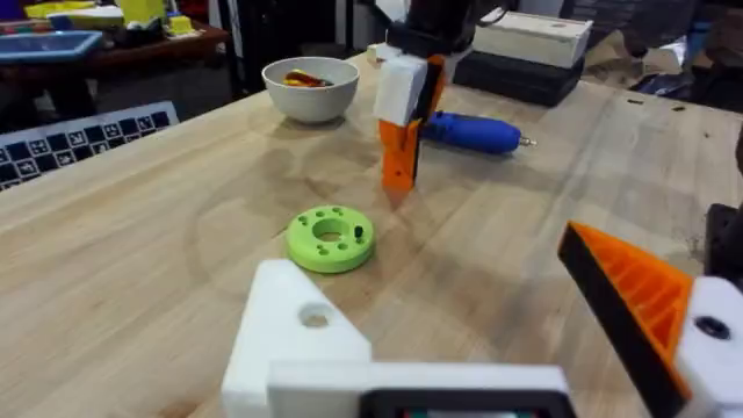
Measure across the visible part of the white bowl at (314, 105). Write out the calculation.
True size ≈ 13.1 cm
Opposite edges: (267, 89), (355, 89)
Size in pixels = 355 − 267 = 88 px
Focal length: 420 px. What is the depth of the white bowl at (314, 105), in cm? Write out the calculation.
Depth = focal length × true size ÷ size in pixels = 420 × 13.1 ÷ 88 = 62.5 cm
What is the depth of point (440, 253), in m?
0.434
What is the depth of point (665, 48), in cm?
115.9
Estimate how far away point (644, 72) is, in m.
1.182
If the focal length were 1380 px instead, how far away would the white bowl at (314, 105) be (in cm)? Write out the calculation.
Depth = focal length × true size ÷ size in pixels = 1380 × 13.1 ÷ 88 = 205.4 cm
